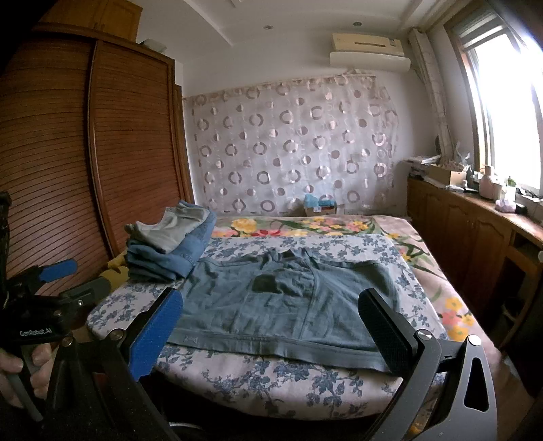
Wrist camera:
For the point at [328, 104] versus the point at [85, 229], closer to the camera is the point at [85, 229].
The vector from the point at [328, 104] to the point at [257, 372] has a length of 2234 millimetres.
In camera coordinates, the point at [257, 372] has a depth of 186 millimetres.
The point at [237, 60] sits 1759 millimetres from the camera.
The point at [237, 60] and the point at [395, 325] sit about 2657 millimetres from each other.
